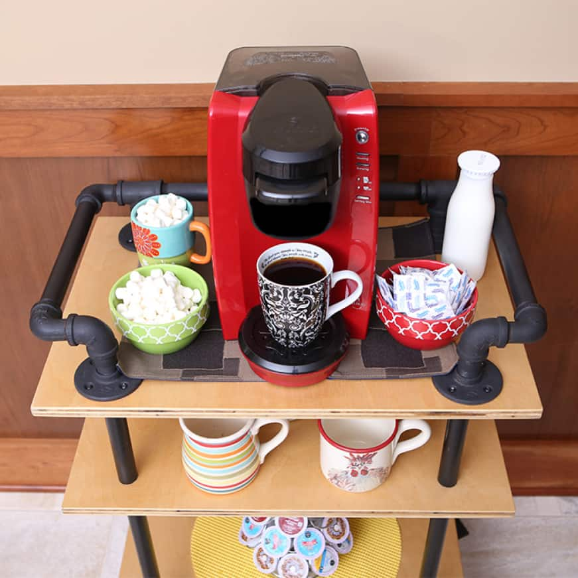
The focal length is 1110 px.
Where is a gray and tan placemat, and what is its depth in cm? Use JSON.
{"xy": [355, 361], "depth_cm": 143.1}
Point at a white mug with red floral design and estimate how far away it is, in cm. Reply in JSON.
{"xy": [365, 449], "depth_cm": 148.4}
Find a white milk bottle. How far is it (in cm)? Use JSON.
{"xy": [470, 213], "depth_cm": 148.4}
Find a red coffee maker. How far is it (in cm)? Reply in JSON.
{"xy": [292, 171], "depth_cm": 122.1}
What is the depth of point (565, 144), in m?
1.673
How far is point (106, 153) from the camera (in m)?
1.696
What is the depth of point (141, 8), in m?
1.599
